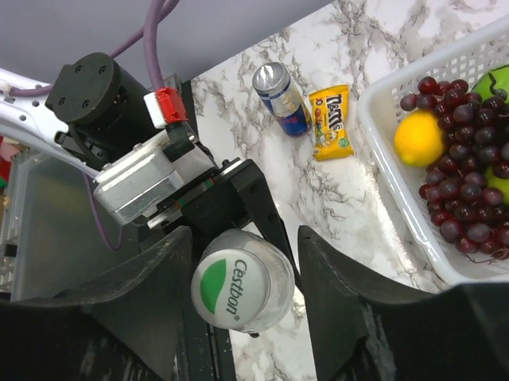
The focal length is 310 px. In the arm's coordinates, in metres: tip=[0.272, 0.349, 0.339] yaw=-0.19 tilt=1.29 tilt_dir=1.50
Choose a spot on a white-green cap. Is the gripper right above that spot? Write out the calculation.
White-green cap: pixel (231, 283)
Going straight down, the gripper lands at: (264, 244)
Offset right in the image ≈ 0.002 m
Offset up in the image ≈ -0.025 m
Image right, in the arm's axes = (cos(yaw), sin(yaw)) = (cos(-0.19), sin(-0.19)) = (0.982, -0.189)
Image up, in the arm's axes = (-sin(yaw), cos(yaw)) = (0.189, 0.982)
Move = offset right × image right + offset up × image up = 0.002 × (0.982, -0.189) + (-0.025) × (0.189, 0.982) = (-0.003, -0.025) m
New position = tip + move = (0.272, 0.349) + (-0.003, -0.025) = (0.269, 0.324) m
Distance to move = √((-0.003)² + (-0.025)²) = 0.025 m
Lined up (within 0.02 m)? 0.025 ≥ 0.02, so no
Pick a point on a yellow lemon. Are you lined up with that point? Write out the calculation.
Yellow lemon: pixel (417, 142)
Going straight down, the gripper lands at: (264, 244)
Offset right in the image ≈ 0.118 m
Offset up in the image ≈ 0.161 m
Image right, in the arm's axes = (cos(yaw), sin(yaw)) = (cos(-0.19), sin(-0.19)) = (0.982, -0.189)
Image up, in the arm's axes = (-sin(yaw), cos(yaw)) = (0.189, 0.982)
Move = offset right × image right + offset up × image up = 0.118 × (0.982, -0.189) + 0.161 × (0.189, 0.982) = (0.146, 0.136) m
New position = tip + move = (0.272, 0.349) + (0.146, 0.136) = (0.418, 0.485) m
Distance to move = √(0.146² + 0.136²) = 0.200 m
Lined up (within 0.02 m)? 0.200 ≥ 0.02, so no
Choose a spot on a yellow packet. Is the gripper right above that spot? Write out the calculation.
Yellow packet: pixel (329, 102)
Going straight down, the gripper lands at: (264, 244)
Offset right in the image ≈ 0.014 m
Offset up in the image ≈ 0.290 m
Image right, in the arm's axes = (cos(yaw), sin(yaw)) = (cos(-0.19), sin(-0.19)) = (0.982, -0.189)
Image up, in the arm's axes = (-sin(yaw), cos(yaw)) = (0.189, 0.982)
Move = offset right × image right + offset up × image up = 0.014 × (0.982, -0.189) + 0.290 × (0.189, 0.982) = (0.069, 0.282) m
New position = tip + move = (0.272, 0.349) + (0.069, 0.282) = (0.341, 0.631) m
Distance to move = √(0.069² + 0.282²) = 0.290 m
Lined up (within 0.02 m)? 0.290 ≥ 0.02, so no
